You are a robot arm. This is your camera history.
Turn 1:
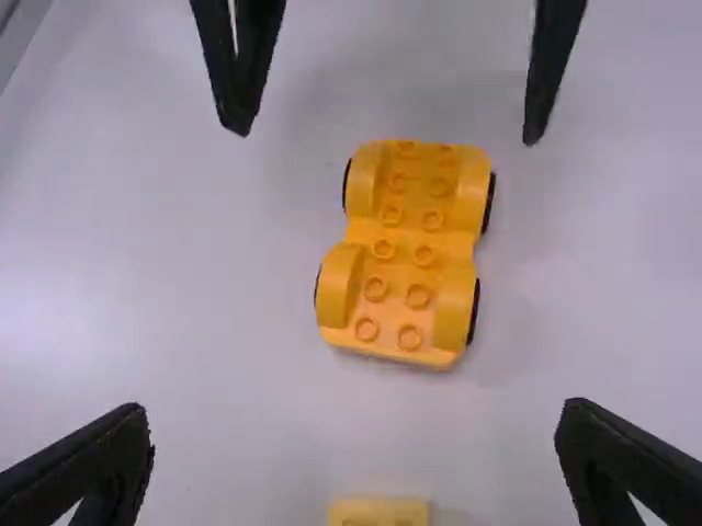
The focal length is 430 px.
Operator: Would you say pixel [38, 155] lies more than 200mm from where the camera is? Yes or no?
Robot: yes
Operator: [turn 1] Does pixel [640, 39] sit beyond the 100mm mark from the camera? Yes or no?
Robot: yes
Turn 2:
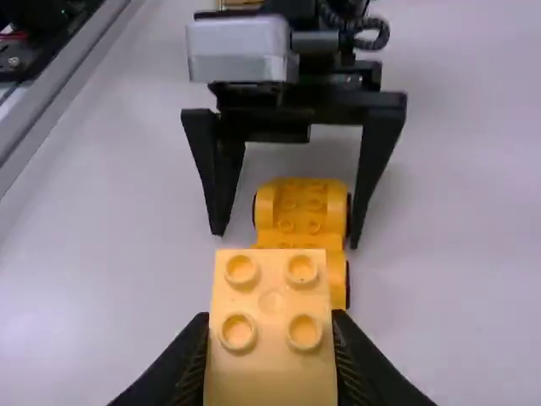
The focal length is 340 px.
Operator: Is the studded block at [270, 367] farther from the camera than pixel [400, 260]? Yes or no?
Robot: no
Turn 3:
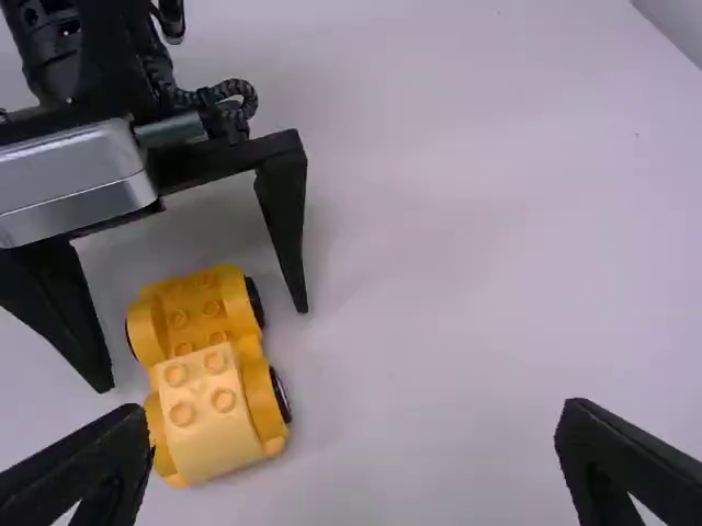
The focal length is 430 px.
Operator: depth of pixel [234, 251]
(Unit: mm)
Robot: 244mm
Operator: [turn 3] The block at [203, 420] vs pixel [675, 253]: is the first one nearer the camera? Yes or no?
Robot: yes
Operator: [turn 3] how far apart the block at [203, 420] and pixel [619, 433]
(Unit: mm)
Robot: 143mm
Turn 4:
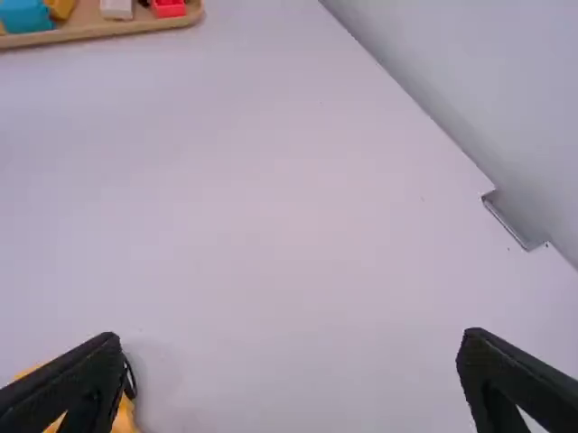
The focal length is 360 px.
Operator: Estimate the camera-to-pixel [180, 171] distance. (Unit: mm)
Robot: 302mm
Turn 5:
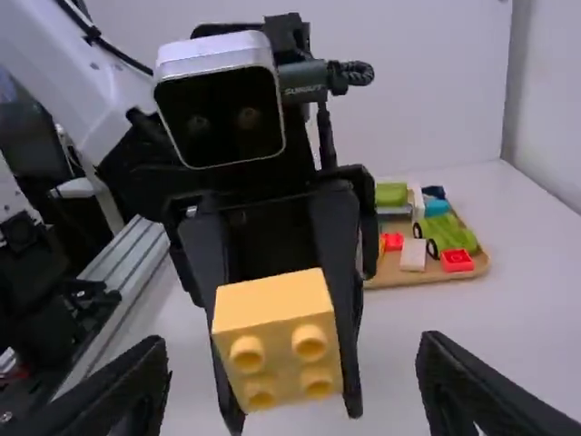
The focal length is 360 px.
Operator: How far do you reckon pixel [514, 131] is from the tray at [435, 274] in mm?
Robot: 468mm
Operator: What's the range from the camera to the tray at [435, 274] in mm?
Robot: 461mm
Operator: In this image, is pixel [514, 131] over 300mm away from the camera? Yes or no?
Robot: yes
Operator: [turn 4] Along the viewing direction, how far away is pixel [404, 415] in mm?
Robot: 227mm
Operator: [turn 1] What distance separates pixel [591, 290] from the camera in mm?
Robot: 170mm
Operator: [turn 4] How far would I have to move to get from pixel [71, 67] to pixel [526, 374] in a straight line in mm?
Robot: 427mm
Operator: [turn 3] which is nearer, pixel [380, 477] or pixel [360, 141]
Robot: pixel [380, 477]
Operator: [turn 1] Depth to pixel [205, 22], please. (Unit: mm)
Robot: 131mm
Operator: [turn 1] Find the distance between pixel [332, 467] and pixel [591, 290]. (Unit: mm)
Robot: 122mm
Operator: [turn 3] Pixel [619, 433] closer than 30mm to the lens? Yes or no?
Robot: no
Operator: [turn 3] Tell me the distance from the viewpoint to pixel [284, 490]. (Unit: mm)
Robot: 192mm
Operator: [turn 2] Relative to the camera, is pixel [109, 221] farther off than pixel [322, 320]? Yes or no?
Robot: yes
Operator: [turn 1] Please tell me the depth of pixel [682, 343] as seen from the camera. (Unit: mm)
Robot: 158mm
